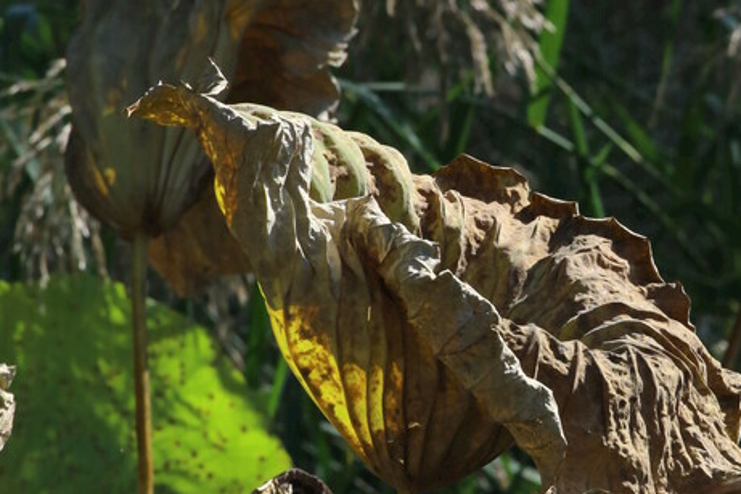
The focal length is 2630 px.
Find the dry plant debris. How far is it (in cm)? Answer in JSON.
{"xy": [466, 314], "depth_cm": 99.0}
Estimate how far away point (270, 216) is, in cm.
101.2
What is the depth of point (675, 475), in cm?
103.0
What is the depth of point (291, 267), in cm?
101.4
